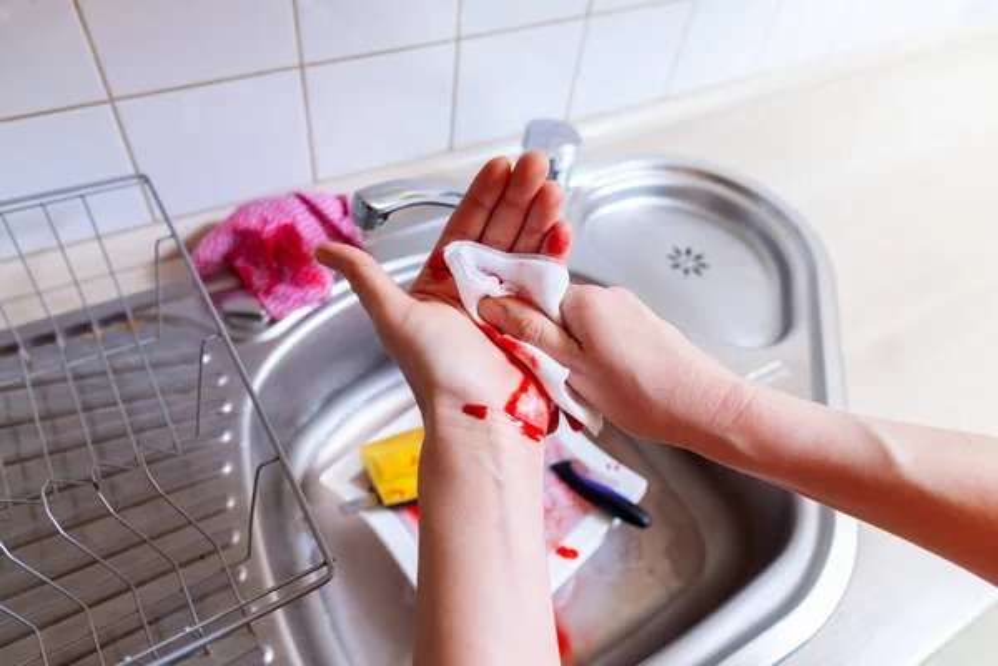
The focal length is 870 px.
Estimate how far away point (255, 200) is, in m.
0.847
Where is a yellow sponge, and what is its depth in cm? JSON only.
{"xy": [395, 467], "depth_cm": 80.4}
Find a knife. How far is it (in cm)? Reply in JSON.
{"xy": [601, 495], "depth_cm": 83.4}
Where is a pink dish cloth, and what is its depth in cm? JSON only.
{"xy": [280, 247], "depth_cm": 81.7}
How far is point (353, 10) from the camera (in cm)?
77.0
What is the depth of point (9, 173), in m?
0.720
